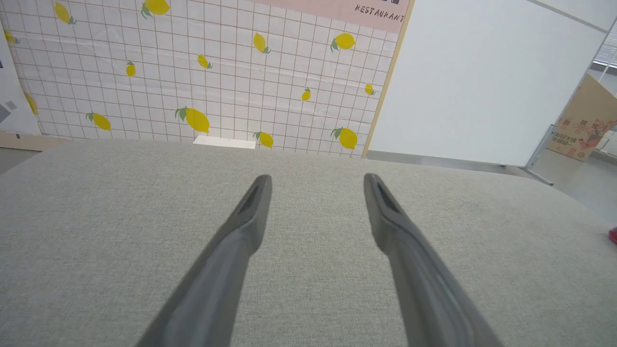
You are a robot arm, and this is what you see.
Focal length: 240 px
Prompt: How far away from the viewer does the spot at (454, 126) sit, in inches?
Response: 46.5 inches

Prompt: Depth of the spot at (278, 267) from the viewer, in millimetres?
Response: 218 millimetres

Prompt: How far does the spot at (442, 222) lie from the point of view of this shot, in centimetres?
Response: 31.7 centimetres

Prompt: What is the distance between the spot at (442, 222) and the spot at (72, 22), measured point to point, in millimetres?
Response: 1084 millimetres

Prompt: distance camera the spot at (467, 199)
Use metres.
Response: 0.386 metres

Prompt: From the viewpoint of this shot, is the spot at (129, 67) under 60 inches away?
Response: yes

